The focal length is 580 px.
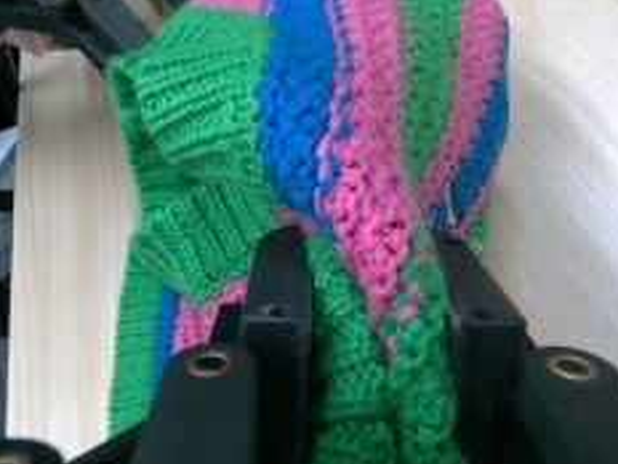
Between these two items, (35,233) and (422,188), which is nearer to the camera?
(422,188)

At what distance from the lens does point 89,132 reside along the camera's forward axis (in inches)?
11.69

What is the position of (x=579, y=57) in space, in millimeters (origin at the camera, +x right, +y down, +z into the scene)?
(89, -58, 192)

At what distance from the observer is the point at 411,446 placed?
75mm

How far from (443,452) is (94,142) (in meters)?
0.26

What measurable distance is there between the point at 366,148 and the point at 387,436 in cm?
4.1

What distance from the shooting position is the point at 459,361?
7.4 cm

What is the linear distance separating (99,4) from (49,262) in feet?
0.46

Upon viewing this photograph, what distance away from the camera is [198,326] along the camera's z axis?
164 millimetres

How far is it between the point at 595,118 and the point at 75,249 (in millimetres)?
209

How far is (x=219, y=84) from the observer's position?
3.86 inches

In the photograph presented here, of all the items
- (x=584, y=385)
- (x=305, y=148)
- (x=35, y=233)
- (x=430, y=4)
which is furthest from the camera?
(x=35, y=233)

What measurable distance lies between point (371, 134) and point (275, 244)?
0.077ft

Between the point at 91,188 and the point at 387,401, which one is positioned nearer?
the point at 387,401

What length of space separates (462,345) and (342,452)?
0.069ft

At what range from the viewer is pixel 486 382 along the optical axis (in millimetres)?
74

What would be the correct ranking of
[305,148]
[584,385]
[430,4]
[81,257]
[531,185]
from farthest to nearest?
[81,257], [531,185], [430,4], [305,148], [584,385]

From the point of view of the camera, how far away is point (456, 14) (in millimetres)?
130

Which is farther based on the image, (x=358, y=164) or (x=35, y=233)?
(x=35, y=233)

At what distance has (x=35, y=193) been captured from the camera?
0.29 m

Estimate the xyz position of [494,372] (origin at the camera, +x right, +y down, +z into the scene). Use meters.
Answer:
(0.023, 0.018, 0.074)

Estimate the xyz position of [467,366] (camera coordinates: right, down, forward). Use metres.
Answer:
(0.020, 0.017, 0.074)

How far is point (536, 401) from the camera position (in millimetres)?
65
